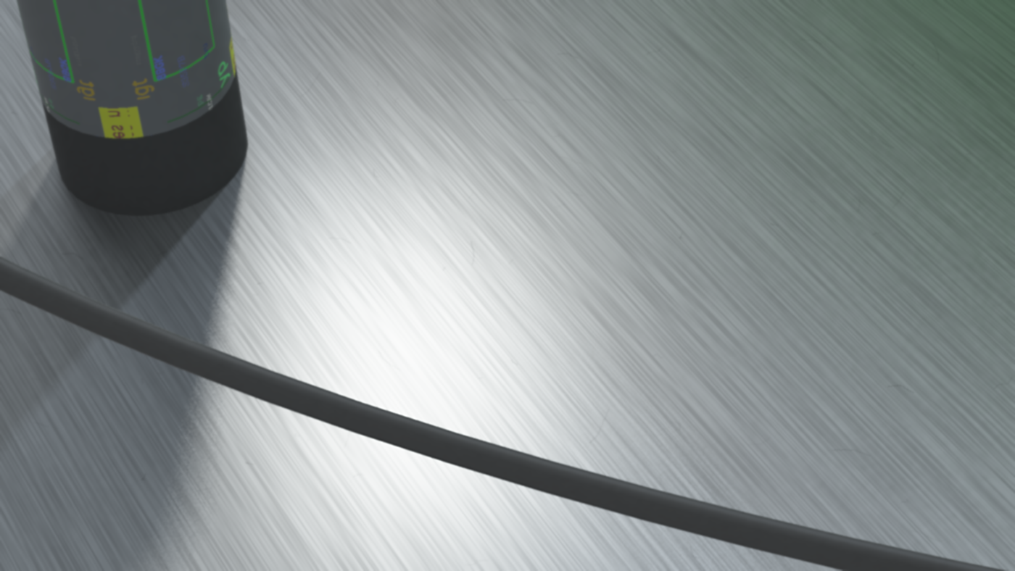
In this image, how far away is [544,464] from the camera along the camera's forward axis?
422 millimetres

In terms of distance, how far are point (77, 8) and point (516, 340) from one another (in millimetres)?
196

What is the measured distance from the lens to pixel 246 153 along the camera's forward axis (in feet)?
2.76

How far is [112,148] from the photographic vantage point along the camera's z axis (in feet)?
2.60

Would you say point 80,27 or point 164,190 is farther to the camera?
point 164,190

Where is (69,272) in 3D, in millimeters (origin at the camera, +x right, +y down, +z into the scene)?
(-166, -5, 797)

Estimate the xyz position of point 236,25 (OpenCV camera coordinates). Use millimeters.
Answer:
(-116, -111, 901)

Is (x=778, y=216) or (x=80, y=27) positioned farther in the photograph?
(x=778, y=216)

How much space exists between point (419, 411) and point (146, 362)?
10.3cm

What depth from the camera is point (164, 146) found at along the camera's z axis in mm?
796

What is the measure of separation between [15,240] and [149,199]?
54mm

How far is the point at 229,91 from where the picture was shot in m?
0.81

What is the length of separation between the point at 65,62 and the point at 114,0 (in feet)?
0.12

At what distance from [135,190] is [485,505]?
200 mm

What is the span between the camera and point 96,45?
758 millimetres

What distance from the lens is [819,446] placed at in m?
0.72

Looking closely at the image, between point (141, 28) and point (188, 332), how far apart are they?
0.11 meters

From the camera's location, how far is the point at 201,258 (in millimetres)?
800

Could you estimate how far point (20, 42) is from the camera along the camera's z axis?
0.90 metres

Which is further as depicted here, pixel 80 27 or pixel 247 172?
pixel 247 172

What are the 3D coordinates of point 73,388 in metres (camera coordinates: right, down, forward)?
(-0.155, 0.037, 0.754)
